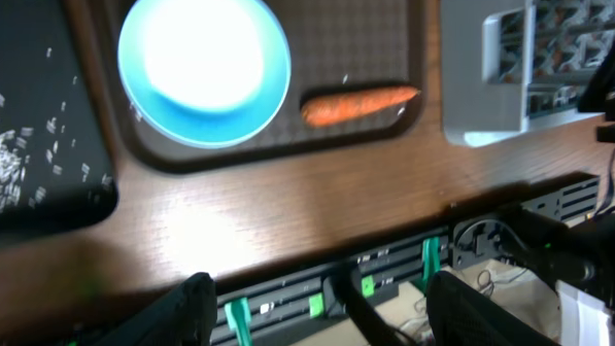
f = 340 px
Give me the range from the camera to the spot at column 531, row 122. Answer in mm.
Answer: 387 mm
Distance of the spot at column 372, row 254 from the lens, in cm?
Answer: 38.1 cm
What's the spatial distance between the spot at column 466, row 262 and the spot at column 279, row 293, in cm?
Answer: 24.5 cm
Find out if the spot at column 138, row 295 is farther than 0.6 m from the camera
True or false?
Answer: false
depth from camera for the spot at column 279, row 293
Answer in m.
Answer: 0.349 m
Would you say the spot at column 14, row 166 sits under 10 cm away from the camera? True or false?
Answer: false
